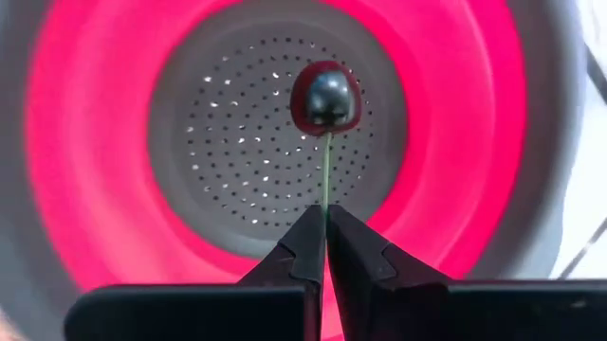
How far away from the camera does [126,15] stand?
0.322ft

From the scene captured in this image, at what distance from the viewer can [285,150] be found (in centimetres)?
17.0

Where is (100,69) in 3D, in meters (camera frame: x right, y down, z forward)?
(-0.065, -0.032, 0.099)

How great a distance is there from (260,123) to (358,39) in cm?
6.6

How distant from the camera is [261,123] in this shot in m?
0.16

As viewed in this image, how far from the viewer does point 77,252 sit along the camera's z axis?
0.10 metres

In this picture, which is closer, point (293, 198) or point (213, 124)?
point (213, 124)

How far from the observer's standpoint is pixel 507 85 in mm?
130

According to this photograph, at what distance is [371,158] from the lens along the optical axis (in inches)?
7.23

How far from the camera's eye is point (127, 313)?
35 mm

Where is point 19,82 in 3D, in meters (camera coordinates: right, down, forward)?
(-0.069, -0.021, 0.075)

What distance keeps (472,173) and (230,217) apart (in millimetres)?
126

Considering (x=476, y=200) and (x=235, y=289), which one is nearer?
(x=235, y=289)

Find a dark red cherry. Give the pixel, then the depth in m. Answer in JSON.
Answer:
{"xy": [325, 98], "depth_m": 0.102}

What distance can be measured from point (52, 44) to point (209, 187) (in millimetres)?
94

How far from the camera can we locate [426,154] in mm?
168

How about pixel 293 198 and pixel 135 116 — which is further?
pixel 293 198

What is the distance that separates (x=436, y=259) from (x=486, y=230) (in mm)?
27
